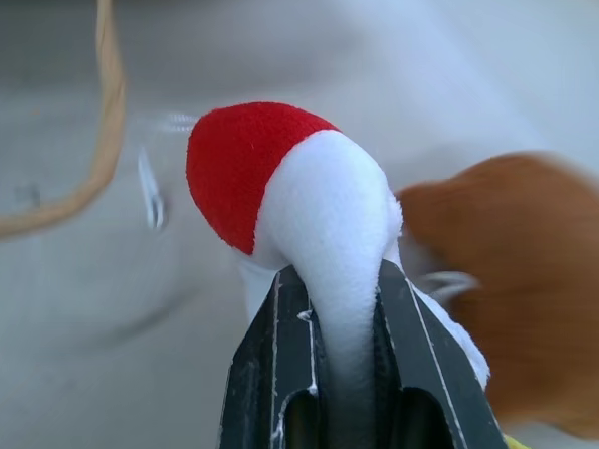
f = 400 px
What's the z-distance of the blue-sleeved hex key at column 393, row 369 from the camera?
no blue-sleeved hex key in this image

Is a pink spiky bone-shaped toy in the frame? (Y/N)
N

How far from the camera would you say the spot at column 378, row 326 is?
6.5 cm

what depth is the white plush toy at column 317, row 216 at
7.4 cm

